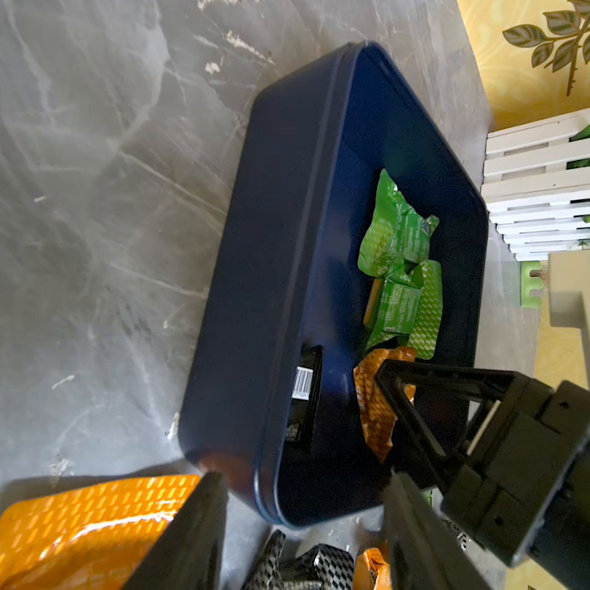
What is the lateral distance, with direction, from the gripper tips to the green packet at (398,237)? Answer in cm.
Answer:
7 centimeters right.
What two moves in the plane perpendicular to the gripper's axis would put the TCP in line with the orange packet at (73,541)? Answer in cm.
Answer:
Move 8 centimeters left and 4 centimeters down.
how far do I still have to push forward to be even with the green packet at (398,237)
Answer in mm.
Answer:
About 185 millimeters.
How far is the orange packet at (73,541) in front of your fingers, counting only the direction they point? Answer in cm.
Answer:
1 centimeter.
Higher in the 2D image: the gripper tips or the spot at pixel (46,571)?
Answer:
The gripper tips are higher in the 2D image.
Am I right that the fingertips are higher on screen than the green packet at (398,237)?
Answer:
No.
